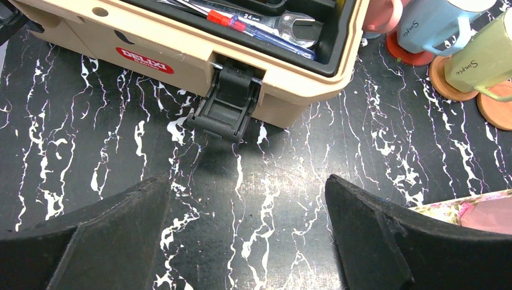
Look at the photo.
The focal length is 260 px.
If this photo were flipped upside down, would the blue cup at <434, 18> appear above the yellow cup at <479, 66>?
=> No
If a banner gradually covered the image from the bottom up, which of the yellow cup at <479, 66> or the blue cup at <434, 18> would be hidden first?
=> The yellow cup
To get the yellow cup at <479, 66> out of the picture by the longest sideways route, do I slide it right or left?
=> Left
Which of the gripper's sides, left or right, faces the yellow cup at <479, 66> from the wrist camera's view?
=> Right
